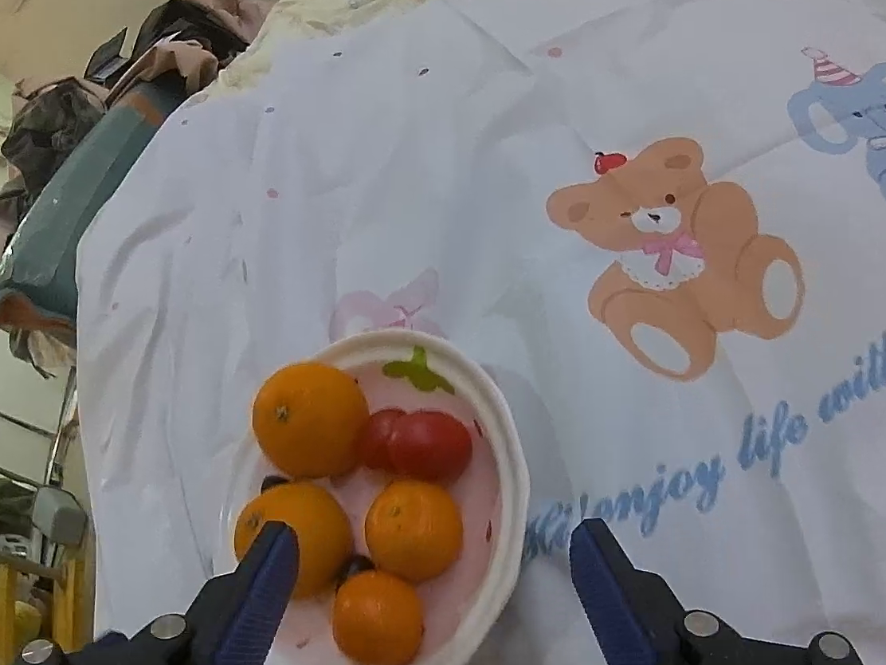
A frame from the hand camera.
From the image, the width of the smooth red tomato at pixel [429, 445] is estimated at 3.6 centimetres.
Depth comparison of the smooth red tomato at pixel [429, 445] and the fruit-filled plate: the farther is the fruit-filled plate.
